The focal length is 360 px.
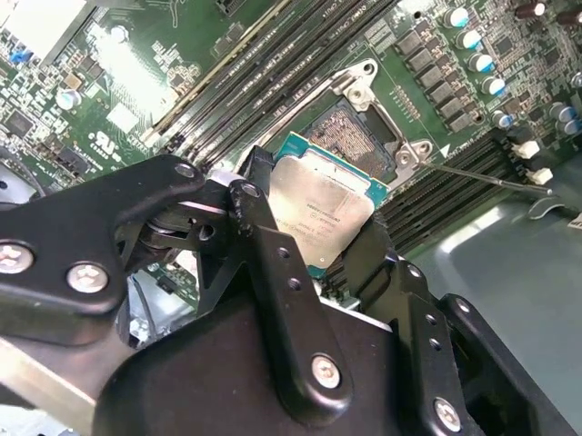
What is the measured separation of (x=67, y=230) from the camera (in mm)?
68

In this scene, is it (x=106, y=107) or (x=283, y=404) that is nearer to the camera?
(x=283, y=404)

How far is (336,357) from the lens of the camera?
0.221 ft

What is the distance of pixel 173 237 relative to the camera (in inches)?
4.09

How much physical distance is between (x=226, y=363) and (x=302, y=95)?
0.158 m

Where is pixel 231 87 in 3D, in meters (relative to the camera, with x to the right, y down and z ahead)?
(-0.030, -0.067, 0.187)

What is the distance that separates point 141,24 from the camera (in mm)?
175

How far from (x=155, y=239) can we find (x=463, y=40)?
0.554 ft

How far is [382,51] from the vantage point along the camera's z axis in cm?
18.2

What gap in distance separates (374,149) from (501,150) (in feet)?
0.232

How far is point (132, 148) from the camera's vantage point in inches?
8.09

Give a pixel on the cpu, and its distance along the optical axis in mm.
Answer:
(324, 213), 142 mm

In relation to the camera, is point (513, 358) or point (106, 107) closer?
point (513, 358)

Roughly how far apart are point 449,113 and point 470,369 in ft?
0.450

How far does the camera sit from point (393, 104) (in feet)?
0.639

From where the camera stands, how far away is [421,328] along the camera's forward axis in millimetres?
91

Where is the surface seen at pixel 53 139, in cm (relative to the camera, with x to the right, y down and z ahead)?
(-13.3, -4.3, 20.1)

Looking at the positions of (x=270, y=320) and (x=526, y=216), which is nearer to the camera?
(x=270, y=320)
